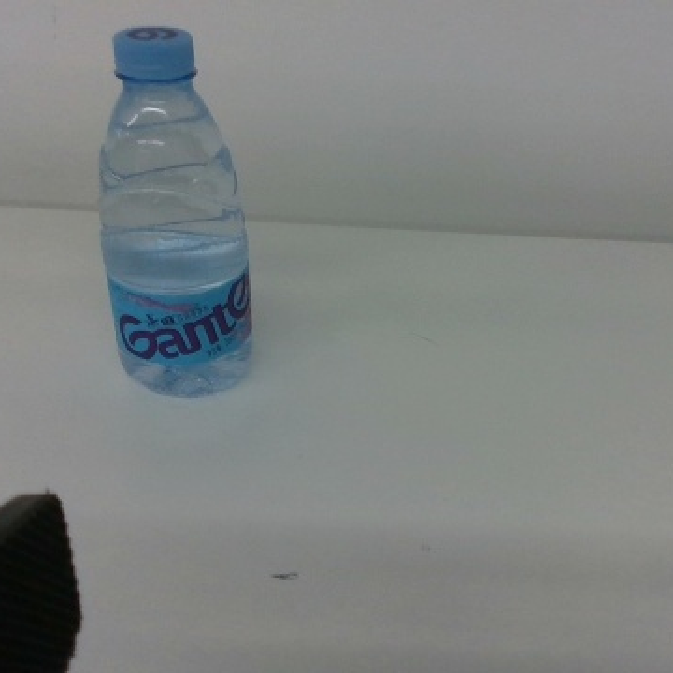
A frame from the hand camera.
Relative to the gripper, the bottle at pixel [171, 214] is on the left.
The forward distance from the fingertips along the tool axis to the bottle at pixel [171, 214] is 26 cm.
